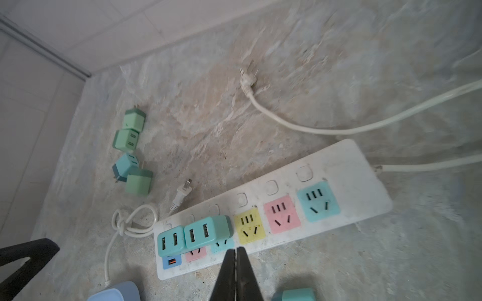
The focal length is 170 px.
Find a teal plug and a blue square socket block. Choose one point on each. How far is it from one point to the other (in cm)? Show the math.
Teal plug: pixel (206, 231), depth ~ 19.4 cm
Blue square socket block: pixel (317, 198), depth ~ 19.2 cm
Offset across the image ~ 13.1 cm
Depth offset = 19.4 - 19.2 = 0.2 cm
Total distance = sqrt(offset across the image**2 + depth offset**2) = sqrt(13.1**2 + 0.2**2) = 13.1 cm
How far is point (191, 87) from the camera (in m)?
0.383
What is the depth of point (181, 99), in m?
0.386
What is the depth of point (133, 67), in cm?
51.3
